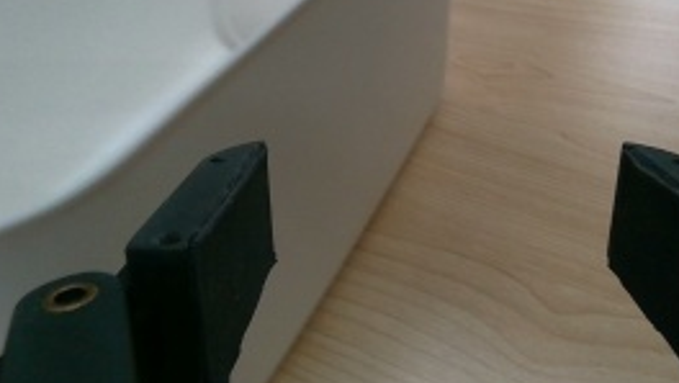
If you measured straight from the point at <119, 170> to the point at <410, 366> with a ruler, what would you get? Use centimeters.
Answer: 15.8
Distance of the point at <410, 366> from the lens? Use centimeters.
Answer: 23.1
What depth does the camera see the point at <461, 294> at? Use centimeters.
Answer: 24.9
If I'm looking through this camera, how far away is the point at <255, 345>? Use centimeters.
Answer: 20.7
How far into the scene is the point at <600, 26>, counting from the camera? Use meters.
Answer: 0.365
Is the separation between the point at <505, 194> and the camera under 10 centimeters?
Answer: No.
